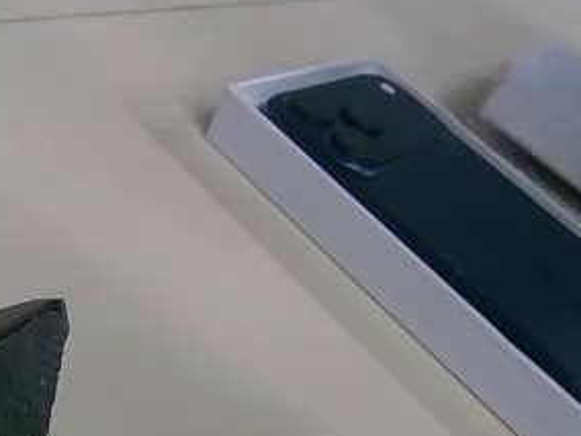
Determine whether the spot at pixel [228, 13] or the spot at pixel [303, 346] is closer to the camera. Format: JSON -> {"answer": "spot at pixel [303, 346]"}
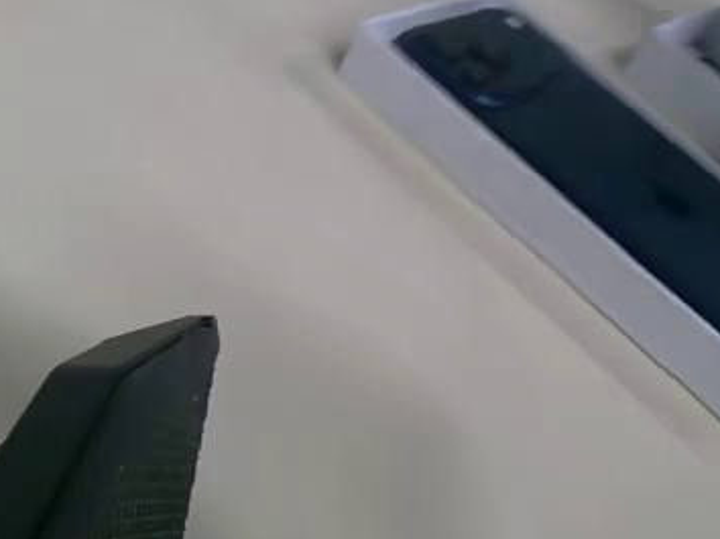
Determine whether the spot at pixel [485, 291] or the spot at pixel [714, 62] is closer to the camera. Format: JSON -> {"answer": "spot at pixel [485, 291]"}
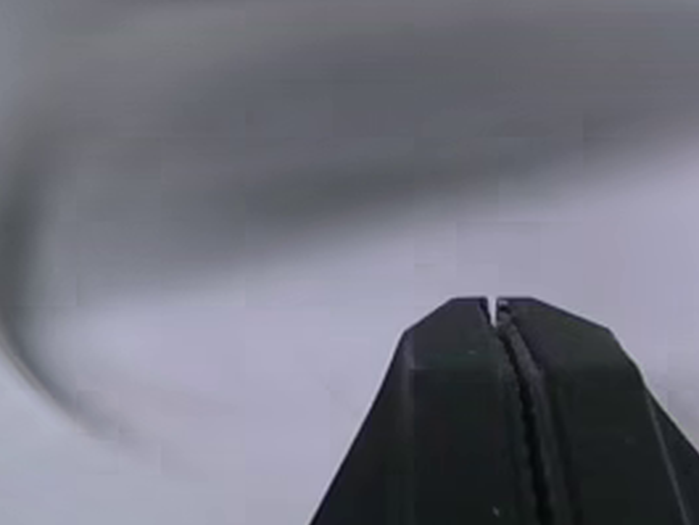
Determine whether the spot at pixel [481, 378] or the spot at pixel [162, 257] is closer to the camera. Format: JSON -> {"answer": "spot at pixel [481, 378]"}
